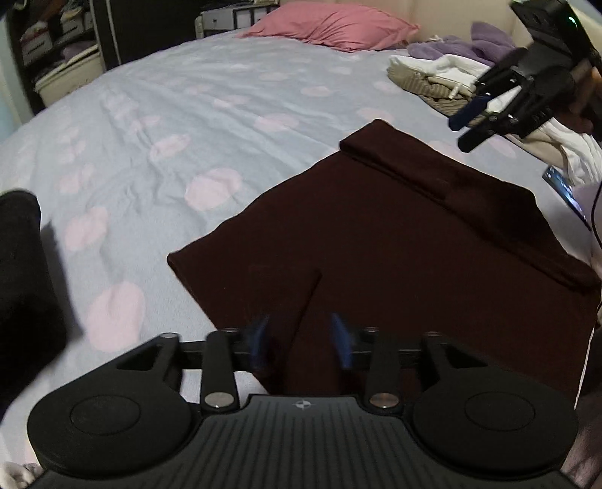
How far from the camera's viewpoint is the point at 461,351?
77 mm

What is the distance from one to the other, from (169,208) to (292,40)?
1.06 metres

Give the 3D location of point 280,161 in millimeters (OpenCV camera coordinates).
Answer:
(-29, -119, 355)

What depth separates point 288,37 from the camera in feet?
3.18

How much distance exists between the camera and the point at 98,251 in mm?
261

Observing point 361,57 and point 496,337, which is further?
point 361,57

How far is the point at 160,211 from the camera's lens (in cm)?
29.8

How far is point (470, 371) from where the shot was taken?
62 millimetres

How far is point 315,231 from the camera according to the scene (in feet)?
0.89

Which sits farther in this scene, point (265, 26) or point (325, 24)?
point (265, 26)

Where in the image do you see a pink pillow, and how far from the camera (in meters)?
[332, 28], 0.829 meters

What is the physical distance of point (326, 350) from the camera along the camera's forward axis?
198mm

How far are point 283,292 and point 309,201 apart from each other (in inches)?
4.58

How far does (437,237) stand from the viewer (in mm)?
274

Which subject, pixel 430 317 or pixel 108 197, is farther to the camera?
pixel 108 197

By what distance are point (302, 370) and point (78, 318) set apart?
22.6 centimetres

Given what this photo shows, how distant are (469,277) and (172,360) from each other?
0.27m

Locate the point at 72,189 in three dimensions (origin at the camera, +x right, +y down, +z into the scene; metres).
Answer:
(-0.378, -0.102, 0.337)
